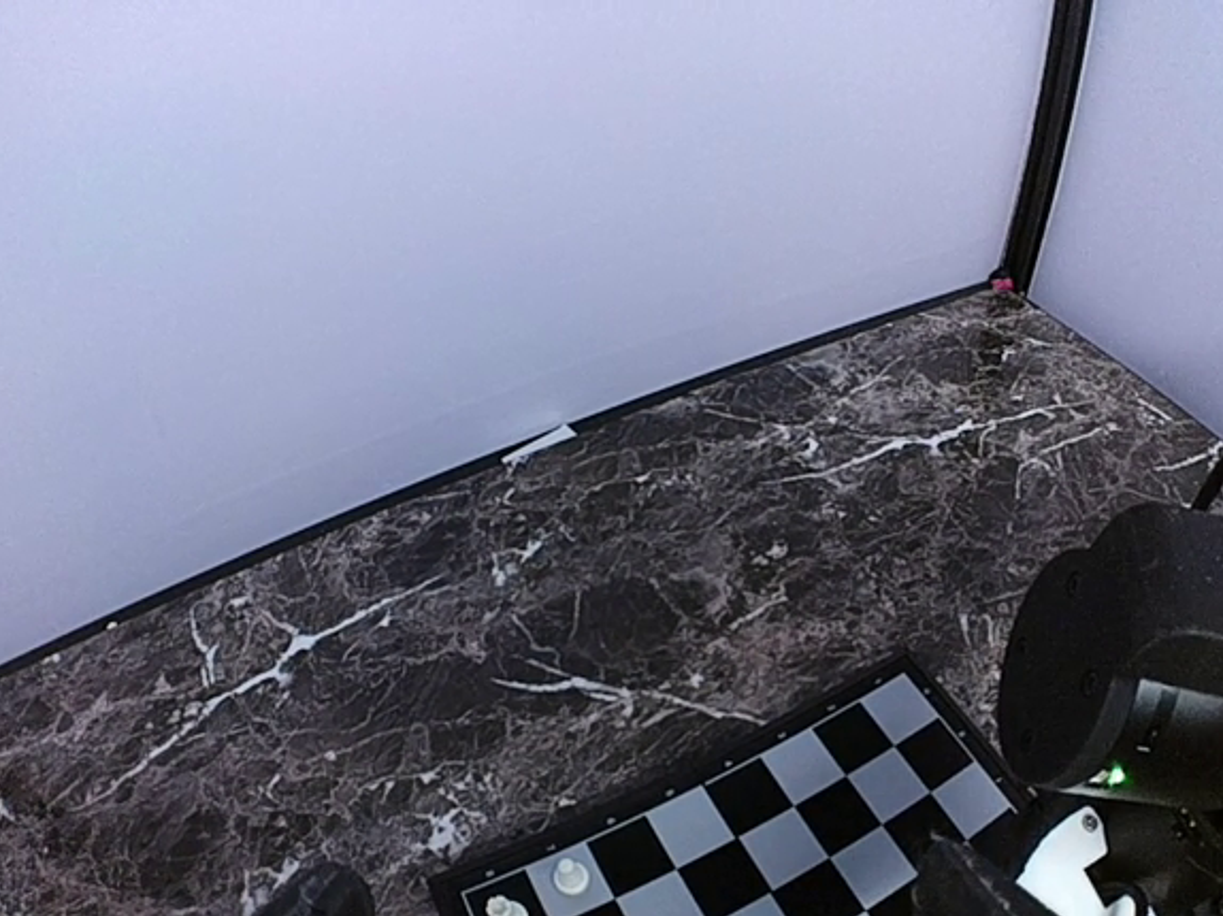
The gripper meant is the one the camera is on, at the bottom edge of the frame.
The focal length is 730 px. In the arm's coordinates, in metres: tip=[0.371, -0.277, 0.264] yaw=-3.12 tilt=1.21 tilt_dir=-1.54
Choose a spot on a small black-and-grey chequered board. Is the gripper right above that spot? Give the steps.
Small black-and-grey chequered board: at (755, 882)
Spot straight below the gripper: below the picture
Offset right in the picture ≈ 0.049 m
Offset up in the picture ≈ 0.069 m
Picture right, in the arm's axes = (cos(yaw), sin(yaw)) = (cos(-3.12), sin(-3.12)) = (-1.000, -0.022)
Picture up, in the arm's axes = (-sin(yaw), cos(yaw)) = (0.022, -1.000)
Move = offset right · picture right + offset up · picture up = 0.049 · (-1.000, -0.022) + 0.069 · (0.022, -1.000) = (-0.047, -0.070) m
Target = tip + move = (0.371, -0.277) + (-0.047, -0.070) = (0.324, -0.347) m
Distance to move = √((-0.047)² + (-0.070)²) = 0.084 m
Lined up (within 0.02 m)? 0.084 ≥ 0.02, so no
